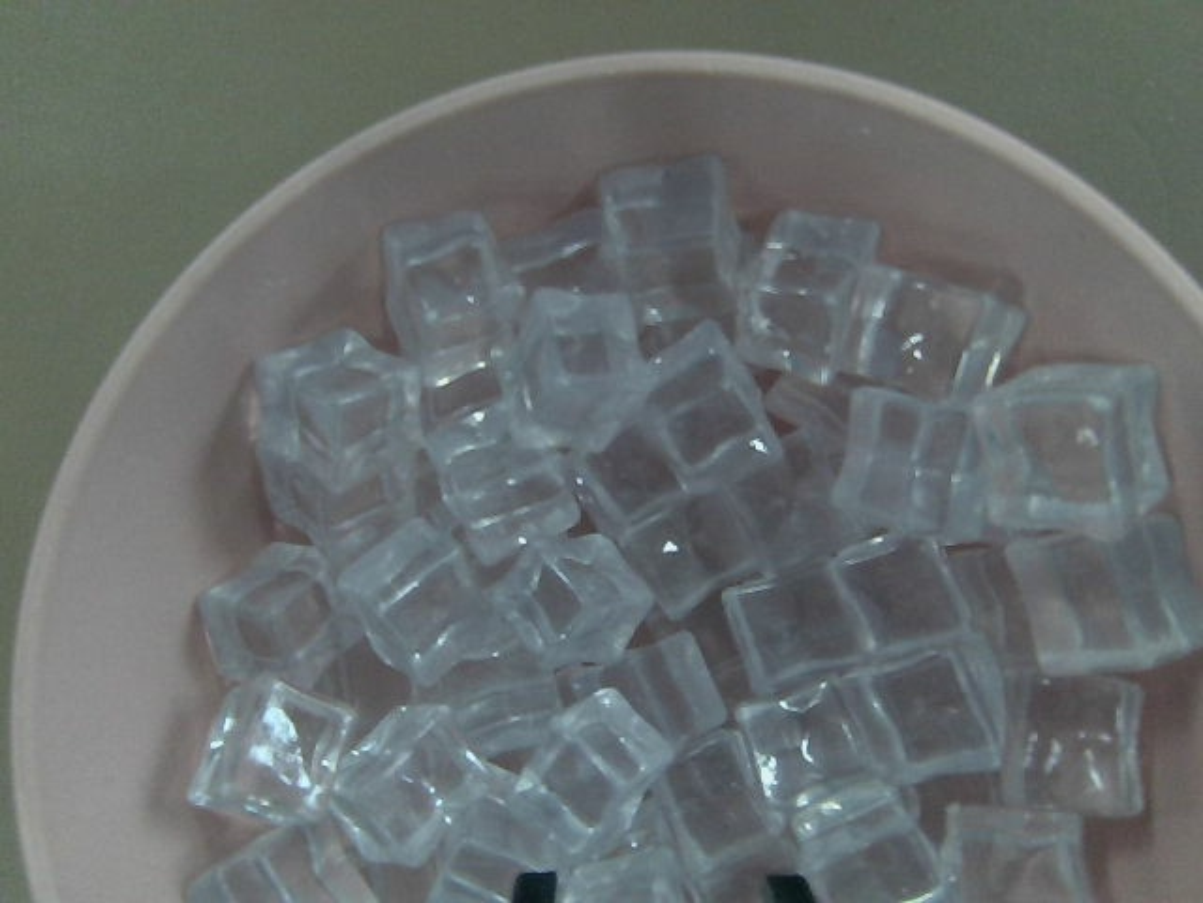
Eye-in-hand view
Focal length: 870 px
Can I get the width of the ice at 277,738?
Something like 0.024 m.
